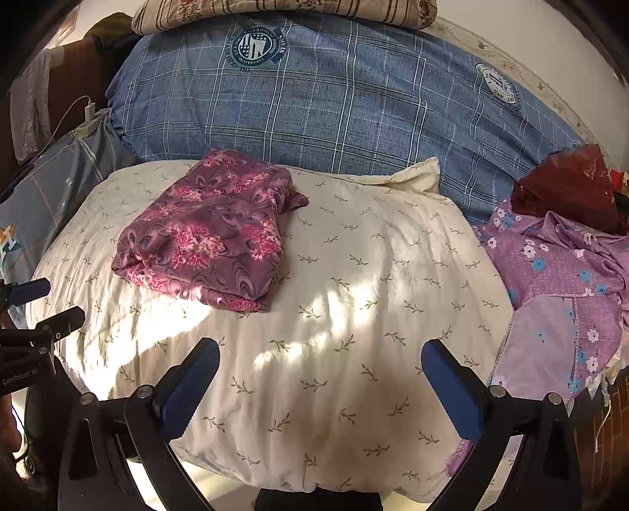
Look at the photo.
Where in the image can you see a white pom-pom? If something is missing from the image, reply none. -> none
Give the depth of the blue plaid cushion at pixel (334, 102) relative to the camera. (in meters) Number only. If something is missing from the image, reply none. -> 0.436
